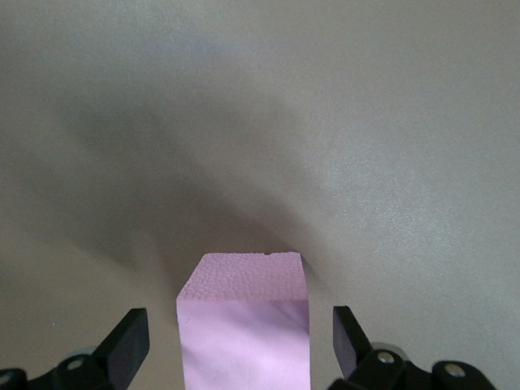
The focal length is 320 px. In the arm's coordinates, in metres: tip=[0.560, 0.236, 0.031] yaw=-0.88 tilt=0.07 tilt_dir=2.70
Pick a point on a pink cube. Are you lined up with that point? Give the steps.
Pink cube: at (244, 326)
Going straight down, the gripper lands at: (241, 310)
Gap right in the image ≈ 0.004 m
Gap up in the image ≈ 0.007 m (as if seen from straight overhead; perspective puts the point's pixel below the landing spot)
Image right, in the arm's axes = (cos(yaw), sin(yaw)) = (cos(-0.88), sin(-0.88)) = (0.637, -0.771)
Image up, in the arm's axes = (-sin(yaw), cos(yaw)) = (0.771, 0.637)
Move = gap right × image right + gap up × image up = 0.004 × (0.637, -0.771) + 0.007 × (0.771, 0.637) = (0.008, 0.001) m
New position = tip + move = (0.560, 0.236) + (0.008, 0.001) = (0.568, 0.237) m
Length of the move = √(0.008² + 0.001²) = 0.008 m
Lined up (within 0.02 m)? 0.008 < 0.02, so yes
